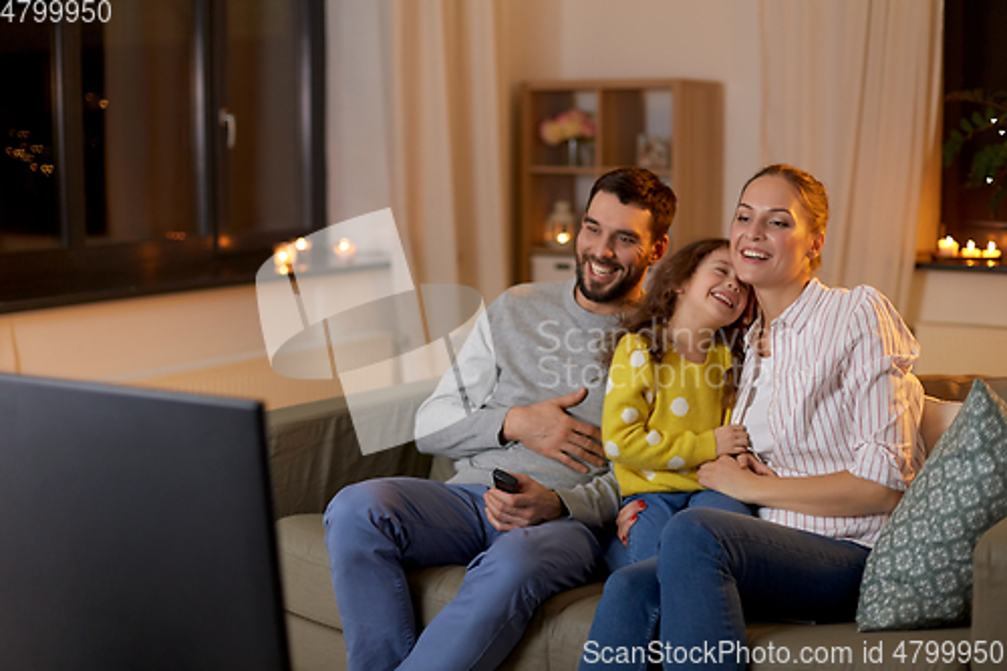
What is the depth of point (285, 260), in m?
3.559
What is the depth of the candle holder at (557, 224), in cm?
424.6
